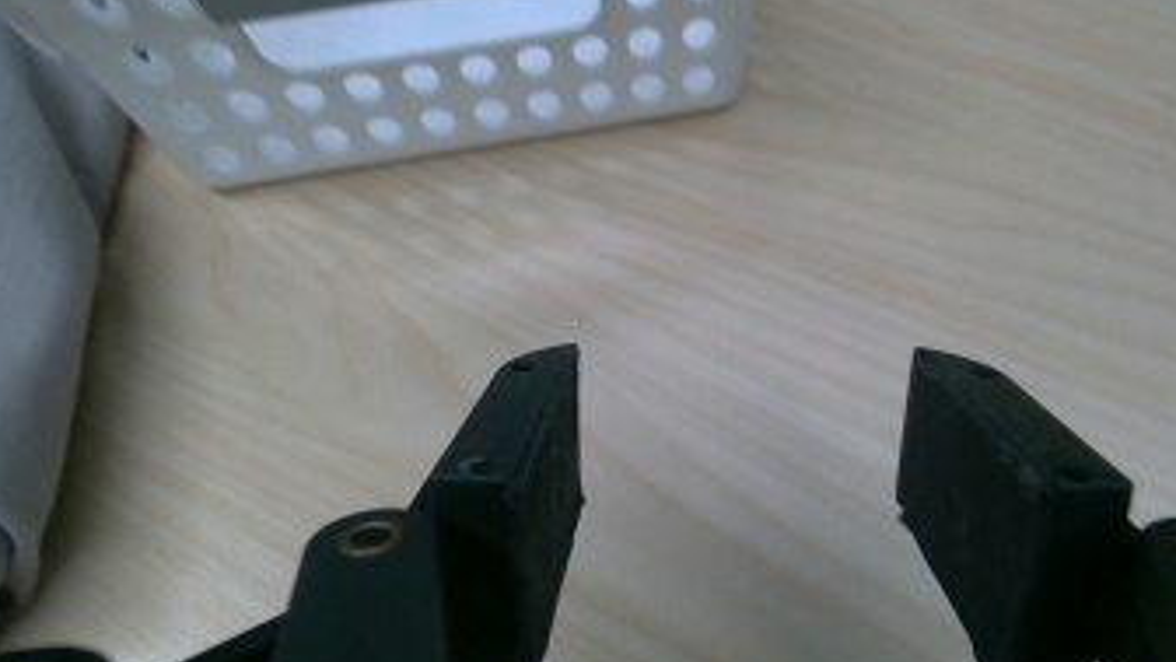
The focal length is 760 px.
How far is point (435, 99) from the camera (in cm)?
19.6
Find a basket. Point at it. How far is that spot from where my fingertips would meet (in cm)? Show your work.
Where the fingertips would meet: pixel (726, 405), depth: about 11.2 cm
Basket: pixel (250, 75), depth: about 17.6 cm
Forward = object depth - fingertip depth = 17.6 - 11.2 = 6.4 cm
Right of the fingertips: about -10.6 cm
Down from the fingertips: about -7.2 cm
Total distance = sqrt(forward^2 + right^2 + down^2) = sqrt(6.4^2 + (-10.6)^2 + (-7.2)^2) = 14.3 cm
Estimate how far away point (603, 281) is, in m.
0.19
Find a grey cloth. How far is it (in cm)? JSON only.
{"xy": [26, 127], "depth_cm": 18.3}
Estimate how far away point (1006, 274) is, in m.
0.19
